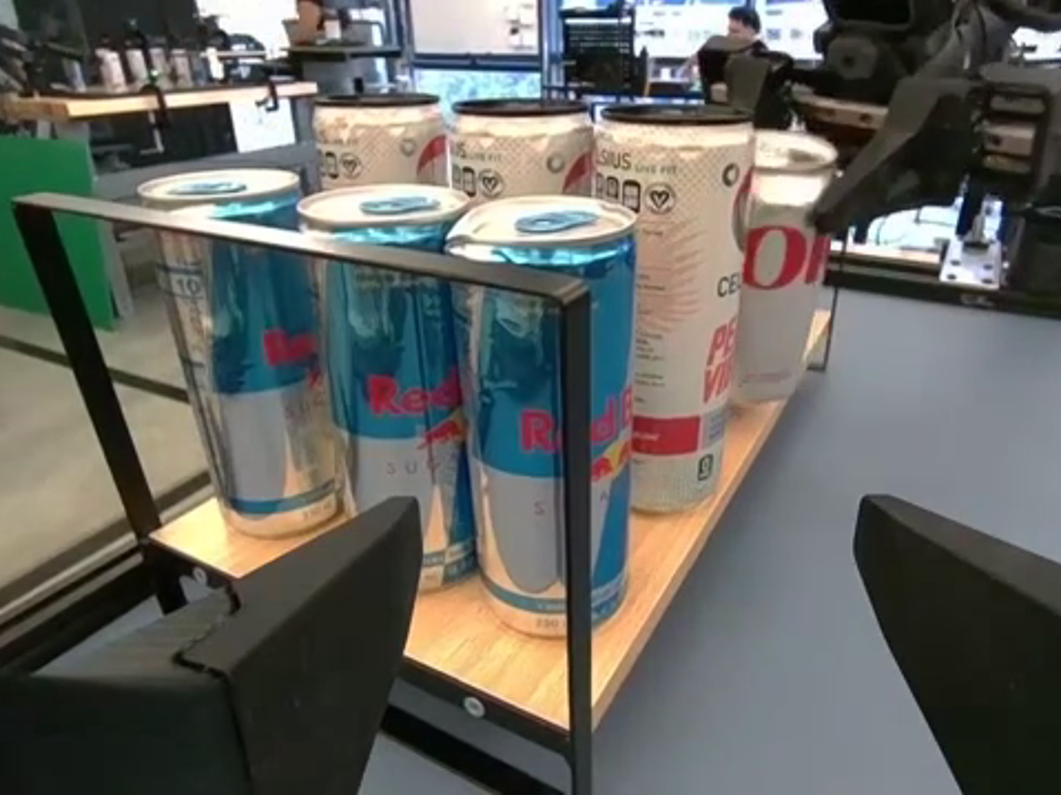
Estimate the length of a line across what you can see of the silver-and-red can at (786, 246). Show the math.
Actual span ≈ 12.8 cm
Endpoints: (772, 400), (798, 133)
Span in the image = √((798 − 772)² + (400 − 133)²) = 268 px
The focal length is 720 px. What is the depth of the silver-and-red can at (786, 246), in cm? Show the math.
Distance = focal length × actual span ÷ span in the image = 720 × 12.8 ÷ 268 = 34.4 cm
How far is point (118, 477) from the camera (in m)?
0.28
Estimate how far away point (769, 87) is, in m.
0.35
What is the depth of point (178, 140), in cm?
348.8
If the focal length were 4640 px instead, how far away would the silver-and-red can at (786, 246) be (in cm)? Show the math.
Distance = focal length × actual span ÷ span in the image = 4640 × 12.8 ÷ 268 = 221.6 cm
